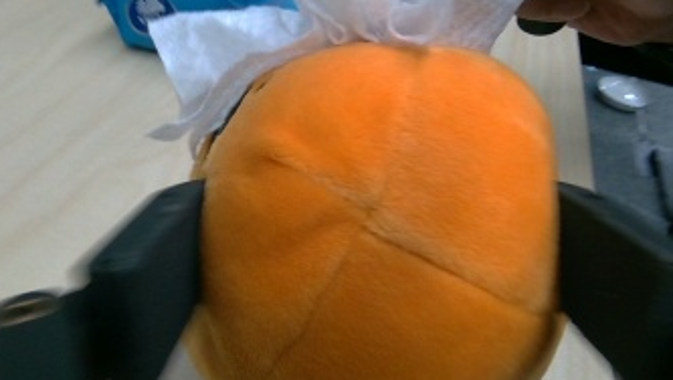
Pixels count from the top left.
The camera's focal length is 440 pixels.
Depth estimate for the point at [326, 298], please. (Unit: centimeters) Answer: 7.5
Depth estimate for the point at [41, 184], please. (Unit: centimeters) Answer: 21.8
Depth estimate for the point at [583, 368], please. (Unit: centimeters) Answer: 18.3
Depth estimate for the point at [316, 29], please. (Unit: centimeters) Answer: 10.0
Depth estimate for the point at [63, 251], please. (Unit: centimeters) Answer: 19.5
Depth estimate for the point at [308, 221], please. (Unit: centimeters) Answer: 7.7
